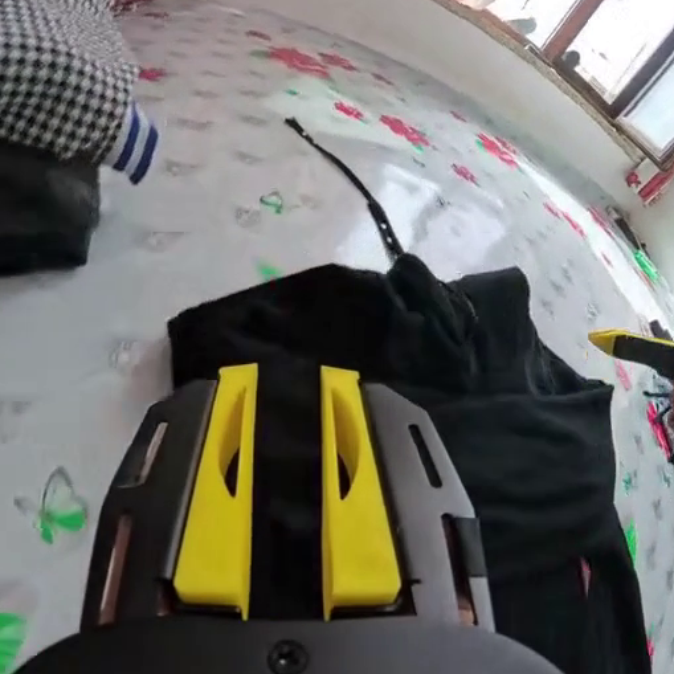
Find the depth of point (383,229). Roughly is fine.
roughly 57 cm
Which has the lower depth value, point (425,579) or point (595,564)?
point (425,579)
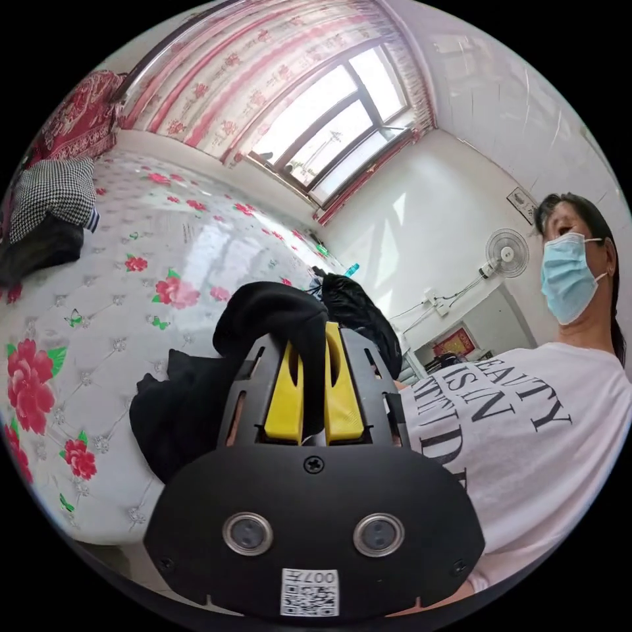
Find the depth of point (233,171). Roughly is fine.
roughly 135 cm
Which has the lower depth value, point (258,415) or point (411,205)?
point (258,415)
